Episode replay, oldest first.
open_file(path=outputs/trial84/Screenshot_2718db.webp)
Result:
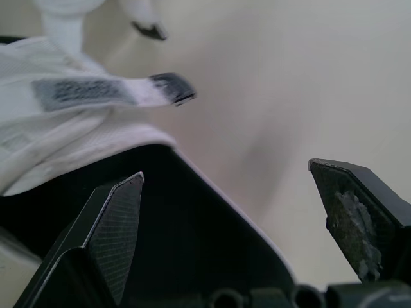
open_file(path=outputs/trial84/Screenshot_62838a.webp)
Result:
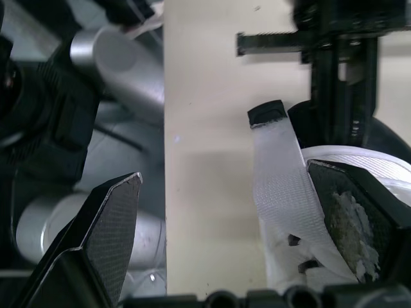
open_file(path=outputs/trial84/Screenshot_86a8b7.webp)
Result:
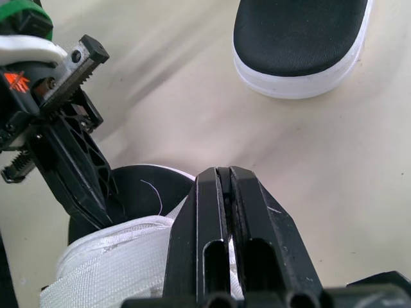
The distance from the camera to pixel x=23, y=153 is 143 mm.
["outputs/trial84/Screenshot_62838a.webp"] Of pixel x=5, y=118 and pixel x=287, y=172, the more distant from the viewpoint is pixel x=5, y=118.
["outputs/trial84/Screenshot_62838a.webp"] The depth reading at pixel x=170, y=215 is 161 mm.
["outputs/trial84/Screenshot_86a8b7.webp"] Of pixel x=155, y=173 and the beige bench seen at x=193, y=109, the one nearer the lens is pixel x=155, y=173.
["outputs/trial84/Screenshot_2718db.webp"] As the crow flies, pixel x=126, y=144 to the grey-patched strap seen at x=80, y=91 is 32 mm.
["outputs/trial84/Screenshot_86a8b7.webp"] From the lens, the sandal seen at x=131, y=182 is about 153 mm away.
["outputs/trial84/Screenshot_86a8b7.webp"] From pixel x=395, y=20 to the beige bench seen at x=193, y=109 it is 130 mm.
